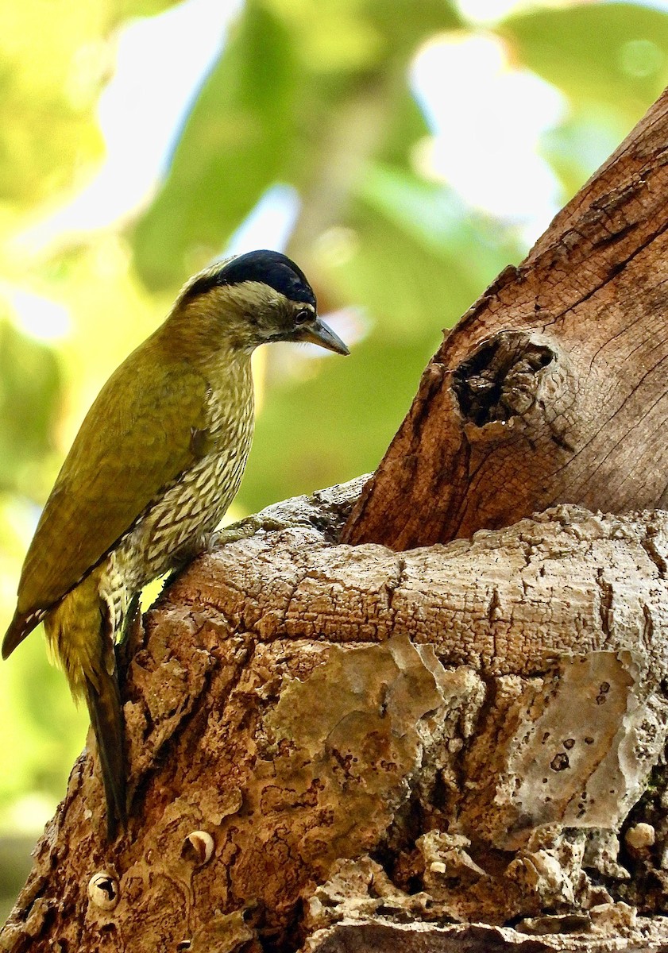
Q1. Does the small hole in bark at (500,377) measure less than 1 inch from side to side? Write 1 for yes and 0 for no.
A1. 0

